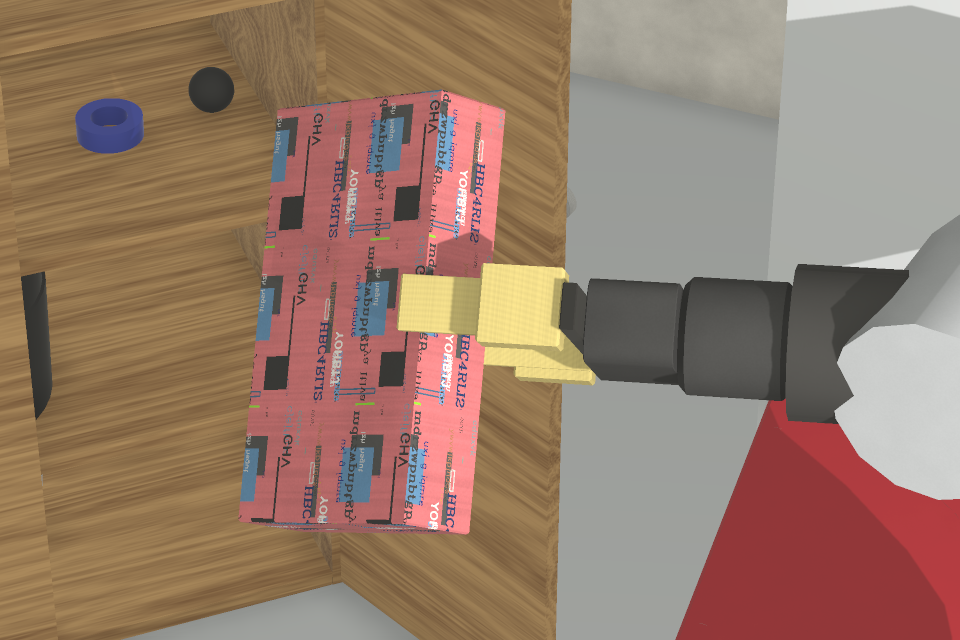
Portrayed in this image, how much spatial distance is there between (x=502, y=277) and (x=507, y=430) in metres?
1.374

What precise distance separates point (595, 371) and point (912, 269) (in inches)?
5.23

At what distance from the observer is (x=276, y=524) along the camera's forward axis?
4.242 ft

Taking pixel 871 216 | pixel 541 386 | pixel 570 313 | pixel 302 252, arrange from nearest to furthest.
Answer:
pixel 570 313 → pixel 302 252 → pixel 871 216 → pixel 541 386

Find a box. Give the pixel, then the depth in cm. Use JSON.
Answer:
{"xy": [332, 314], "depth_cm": 127.8}

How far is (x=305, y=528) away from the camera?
1301 millimetres

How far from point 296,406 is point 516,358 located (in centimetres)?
9.9

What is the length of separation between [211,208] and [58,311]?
29.7 centimetres

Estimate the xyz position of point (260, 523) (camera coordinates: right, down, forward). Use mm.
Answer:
(-90, 83, 1295)

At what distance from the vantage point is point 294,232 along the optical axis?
4.269ft

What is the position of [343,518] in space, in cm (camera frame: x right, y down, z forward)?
(-5.4, 7.9, 125.4)

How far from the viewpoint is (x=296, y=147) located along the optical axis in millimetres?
1309

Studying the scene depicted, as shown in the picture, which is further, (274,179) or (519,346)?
(274,179)

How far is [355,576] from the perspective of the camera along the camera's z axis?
2883 mm

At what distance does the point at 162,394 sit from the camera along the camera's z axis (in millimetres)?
2770

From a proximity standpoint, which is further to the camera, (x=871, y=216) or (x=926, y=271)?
(x=871, y=216)

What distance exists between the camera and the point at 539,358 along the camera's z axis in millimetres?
1318

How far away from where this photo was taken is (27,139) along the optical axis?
2.714m
